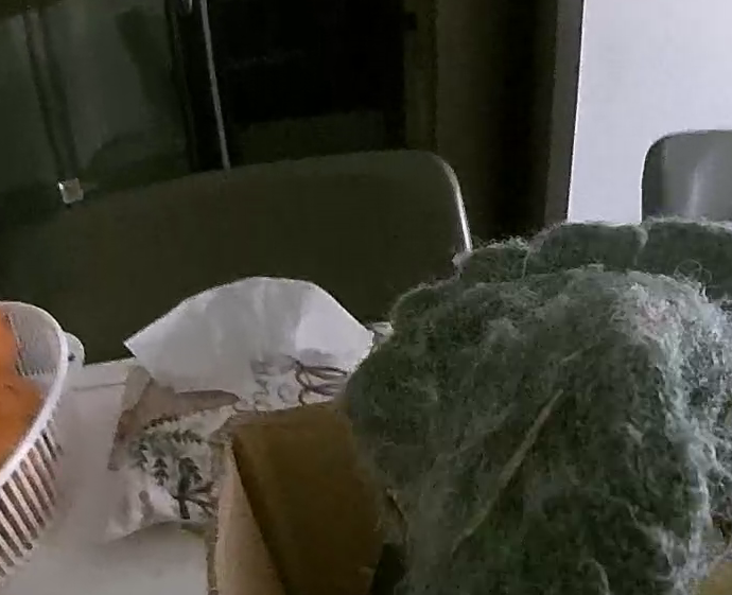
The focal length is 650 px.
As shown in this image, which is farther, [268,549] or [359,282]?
[359,282]

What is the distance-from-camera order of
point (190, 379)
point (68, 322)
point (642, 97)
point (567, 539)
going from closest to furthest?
point (567, 539), point (190, 379), point (68, 322), point (642, 97)

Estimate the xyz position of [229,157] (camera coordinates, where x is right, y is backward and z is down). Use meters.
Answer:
(-0.314, -1.447, -0.322)

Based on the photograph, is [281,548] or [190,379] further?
[190,379]

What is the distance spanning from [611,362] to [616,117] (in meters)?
1.357

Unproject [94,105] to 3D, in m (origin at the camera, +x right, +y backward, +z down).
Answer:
(-0.593, -1.289, -0.426)

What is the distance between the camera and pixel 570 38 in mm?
1178

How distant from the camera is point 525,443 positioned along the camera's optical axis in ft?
0.223

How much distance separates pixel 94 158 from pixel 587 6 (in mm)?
1068

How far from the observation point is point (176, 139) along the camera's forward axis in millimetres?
1348

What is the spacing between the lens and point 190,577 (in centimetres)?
33.3

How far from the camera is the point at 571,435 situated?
0.213 feet

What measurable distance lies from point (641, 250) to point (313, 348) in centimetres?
27.7

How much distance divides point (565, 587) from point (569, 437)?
0.016 meters

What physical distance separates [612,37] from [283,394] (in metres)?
1.131

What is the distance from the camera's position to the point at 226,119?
1381mm

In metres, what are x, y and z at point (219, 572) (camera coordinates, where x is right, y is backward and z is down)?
(-0.043, -0.165, 0.073)

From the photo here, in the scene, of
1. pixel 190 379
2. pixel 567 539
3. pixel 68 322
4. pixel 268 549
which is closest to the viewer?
pixel 567 539

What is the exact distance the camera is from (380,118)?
1.494 m

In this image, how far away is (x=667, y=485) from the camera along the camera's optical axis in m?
0.058

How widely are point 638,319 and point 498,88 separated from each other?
1495mm

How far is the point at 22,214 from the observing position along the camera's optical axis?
1401 millimetres

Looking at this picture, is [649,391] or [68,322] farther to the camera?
[68,322]
